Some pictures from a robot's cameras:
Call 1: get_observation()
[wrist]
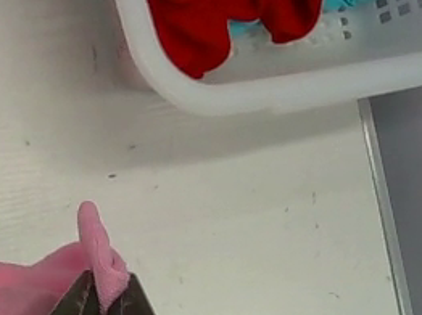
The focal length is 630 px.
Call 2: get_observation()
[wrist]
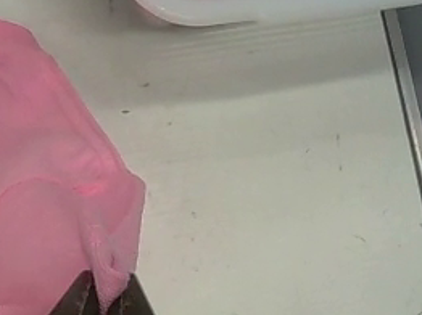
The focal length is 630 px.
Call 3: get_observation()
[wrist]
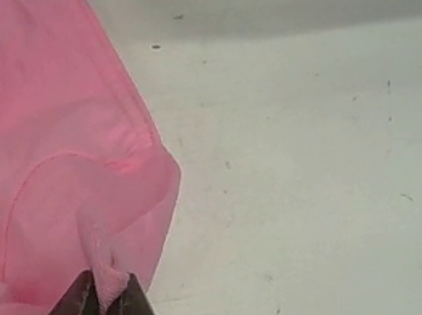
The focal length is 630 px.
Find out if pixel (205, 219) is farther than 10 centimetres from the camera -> yes
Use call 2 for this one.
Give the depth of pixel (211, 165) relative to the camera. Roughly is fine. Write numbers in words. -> thirty-nine centimetres
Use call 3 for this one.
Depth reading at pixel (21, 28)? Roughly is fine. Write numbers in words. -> thirty-one centimetres
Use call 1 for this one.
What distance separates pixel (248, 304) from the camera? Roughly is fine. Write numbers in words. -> thirty-nine centimetres
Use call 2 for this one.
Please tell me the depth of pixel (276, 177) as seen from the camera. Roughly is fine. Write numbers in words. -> forty-one centimetres
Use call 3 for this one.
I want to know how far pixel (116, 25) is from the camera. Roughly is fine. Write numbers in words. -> thirty-four centimetres
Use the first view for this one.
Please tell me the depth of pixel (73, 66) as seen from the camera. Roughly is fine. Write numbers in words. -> thirty-six centimetres
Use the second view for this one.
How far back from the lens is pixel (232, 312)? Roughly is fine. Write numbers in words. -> thirty-eight centimetres
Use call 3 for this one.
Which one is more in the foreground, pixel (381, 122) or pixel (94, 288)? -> pixel (94, 288)
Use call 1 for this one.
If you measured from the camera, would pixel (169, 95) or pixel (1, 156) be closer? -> pixel (169, 95)
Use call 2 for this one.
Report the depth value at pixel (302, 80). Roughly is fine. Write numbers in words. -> forty-three centimetres
